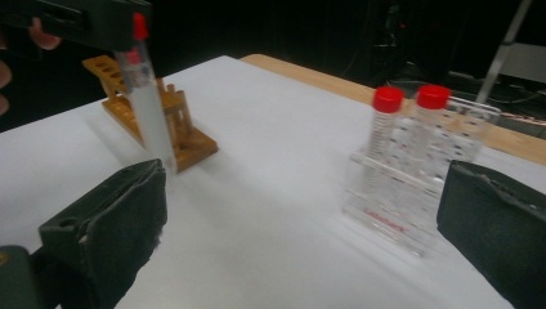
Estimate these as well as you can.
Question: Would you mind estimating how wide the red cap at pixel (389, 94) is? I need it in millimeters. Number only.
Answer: 18

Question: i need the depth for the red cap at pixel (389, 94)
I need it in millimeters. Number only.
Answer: 197

